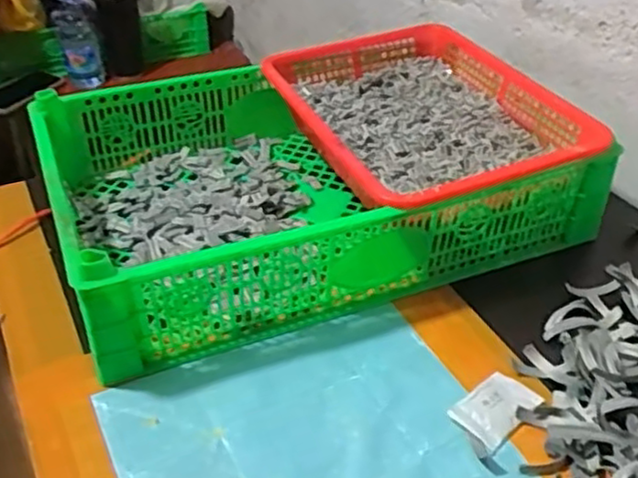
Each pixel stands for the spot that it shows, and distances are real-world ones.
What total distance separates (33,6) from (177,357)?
0.998 metres

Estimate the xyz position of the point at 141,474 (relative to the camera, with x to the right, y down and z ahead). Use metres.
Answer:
(-0.115, 0.153, 0.449)

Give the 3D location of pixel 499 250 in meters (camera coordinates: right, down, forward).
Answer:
(0.162, 0.010, 0.623)

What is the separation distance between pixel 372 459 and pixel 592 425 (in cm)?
14.9

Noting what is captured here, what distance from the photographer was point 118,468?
0.452m

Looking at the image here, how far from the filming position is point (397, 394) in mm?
506

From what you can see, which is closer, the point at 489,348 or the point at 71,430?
the point at 71,430

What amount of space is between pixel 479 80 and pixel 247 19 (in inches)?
36.39

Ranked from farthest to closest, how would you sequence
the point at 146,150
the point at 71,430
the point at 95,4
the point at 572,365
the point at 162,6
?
the point at 162,6
the point at 95,4
the point at 146,150
the point at 572,365
the point at 71,430

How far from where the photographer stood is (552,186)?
598 millimetres

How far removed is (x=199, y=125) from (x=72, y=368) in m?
0.304

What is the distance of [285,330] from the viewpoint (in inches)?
22.03

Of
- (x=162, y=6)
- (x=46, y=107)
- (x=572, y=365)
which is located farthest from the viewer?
(x=162, y=6)

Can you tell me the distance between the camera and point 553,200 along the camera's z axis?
61.2 centimetres

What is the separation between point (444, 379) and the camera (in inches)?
20.21

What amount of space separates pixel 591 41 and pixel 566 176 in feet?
0.638

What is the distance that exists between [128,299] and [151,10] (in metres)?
1.170

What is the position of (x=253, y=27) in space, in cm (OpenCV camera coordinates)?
(-14.4, -46.5, 151.3)

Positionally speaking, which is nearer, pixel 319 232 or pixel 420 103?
pixel 319 232

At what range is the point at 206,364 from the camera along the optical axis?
525 mm

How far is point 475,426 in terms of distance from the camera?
0.478 metres

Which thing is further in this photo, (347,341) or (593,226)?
(593,226)

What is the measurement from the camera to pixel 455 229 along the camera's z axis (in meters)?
0.578
